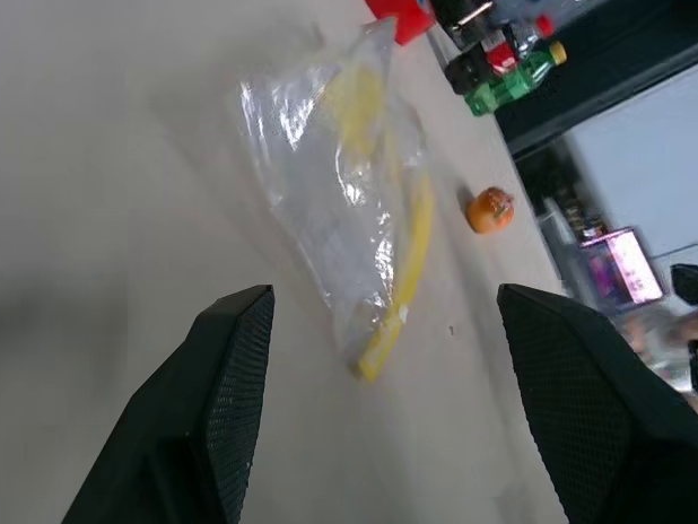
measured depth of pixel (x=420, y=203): 32.5 centimetres
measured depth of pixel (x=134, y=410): 6.2 centimetres
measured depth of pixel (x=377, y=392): 19.8 centimetres
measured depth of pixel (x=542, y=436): 8.2 centimetres
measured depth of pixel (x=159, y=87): 15.8 centimetres
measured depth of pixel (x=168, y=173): 14.7 centimetres
